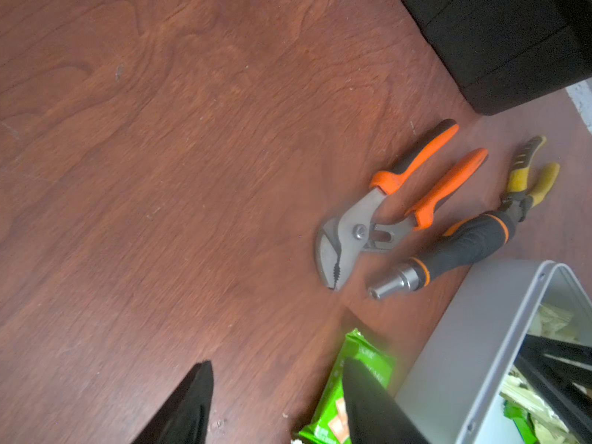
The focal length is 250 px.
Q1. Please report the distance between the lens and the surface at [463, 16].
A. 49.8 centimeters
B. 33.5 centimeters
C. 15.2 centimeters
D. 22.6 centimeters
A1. D

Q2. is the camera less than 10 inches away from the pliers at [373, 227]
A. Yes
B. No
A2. A

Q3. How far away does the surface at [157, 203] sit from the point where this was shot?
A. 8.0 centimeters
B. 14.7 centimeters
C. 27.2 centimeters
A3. B

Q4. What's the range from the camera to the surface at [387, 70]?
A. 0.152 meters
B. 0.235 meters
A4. B

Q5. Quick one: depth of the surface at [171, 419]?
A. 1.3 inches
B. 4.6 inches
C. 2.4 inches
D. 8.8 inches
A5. C

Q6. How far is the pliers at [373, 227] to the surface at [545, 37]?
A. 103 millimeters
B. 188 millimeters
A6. B

